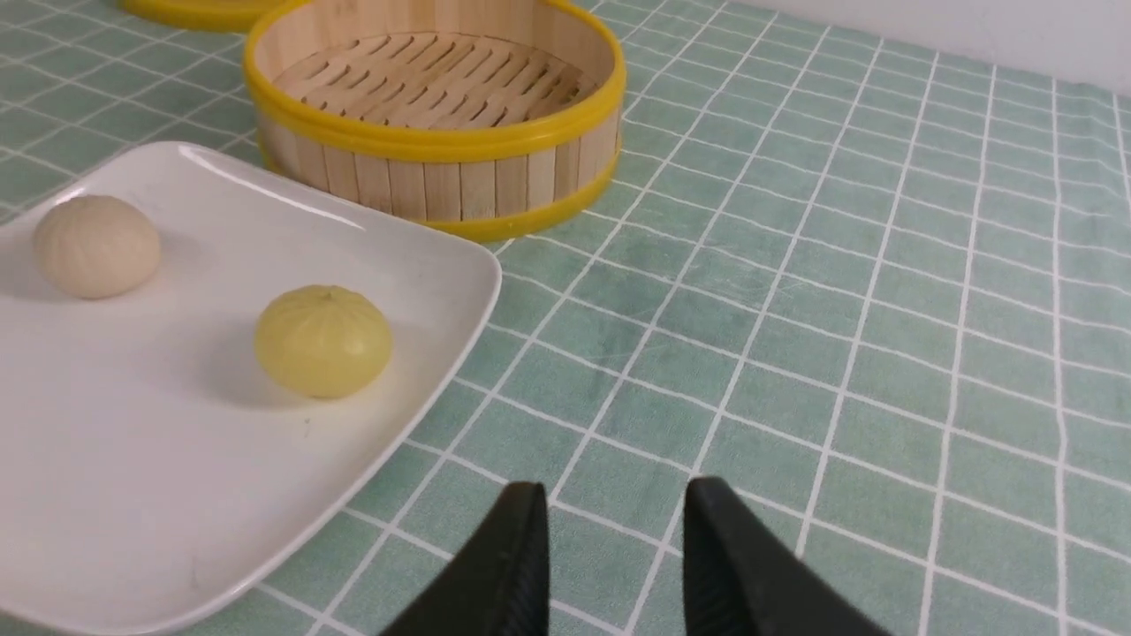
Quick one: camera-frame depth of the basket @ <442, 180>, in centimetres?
41.7
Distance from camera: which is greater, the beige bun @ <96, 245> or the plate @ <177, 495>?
beige bun
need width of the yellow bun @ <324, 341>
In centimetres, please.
5.6
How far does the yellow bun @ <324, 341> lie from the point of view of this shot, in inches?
12.9
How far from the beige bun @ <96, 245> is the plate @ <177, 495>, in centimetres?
13.5
